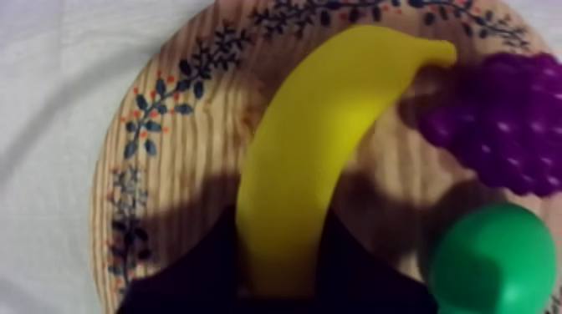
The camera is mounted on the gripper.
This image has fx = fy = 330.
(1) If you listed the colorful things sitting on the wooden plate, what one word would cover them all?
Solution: Fruit
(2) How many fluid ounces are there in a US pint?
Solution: 16 fluid ounces
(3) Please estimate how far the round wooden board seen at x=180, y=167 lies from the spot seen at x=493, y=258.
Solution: Around 133 mm
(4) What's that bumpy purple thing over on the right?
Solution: A bunch of grapes
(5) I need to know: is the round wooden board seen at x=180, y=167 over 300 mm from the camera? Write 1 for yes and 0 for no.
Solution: 0
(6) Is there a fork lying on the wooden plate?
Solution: No, there is no fork on the plate.
